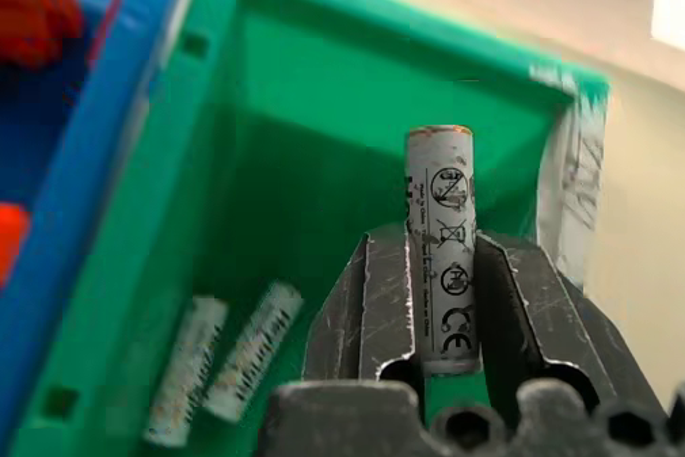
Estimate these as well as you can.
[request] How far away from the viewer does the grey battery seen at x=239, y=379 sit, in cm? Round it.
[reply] Around 19 cm.
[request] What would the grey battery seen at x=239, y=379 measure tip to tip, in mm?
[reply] Maybe 52 mm.
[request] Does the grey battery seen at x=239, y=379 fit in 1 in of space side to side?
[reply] Yes.
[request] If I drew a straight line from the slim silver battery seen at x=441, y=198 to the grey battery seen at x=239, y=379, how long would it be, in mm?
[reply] Around 126 mm, point to point.
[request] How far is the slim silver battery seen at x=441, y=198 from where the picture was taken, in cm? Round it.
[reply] It's about 10 cm away.
